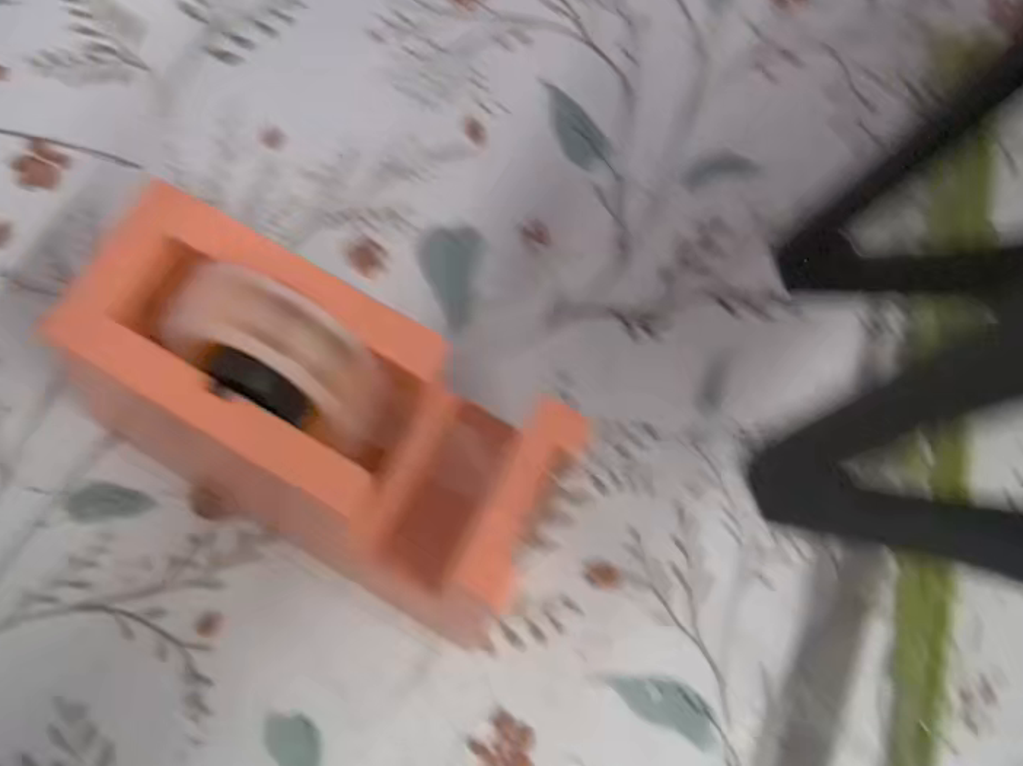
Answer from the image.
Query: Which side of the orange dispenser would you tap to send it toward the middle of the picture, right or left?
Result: left
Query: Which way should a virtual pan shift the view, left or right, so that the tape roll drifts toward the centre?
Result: left
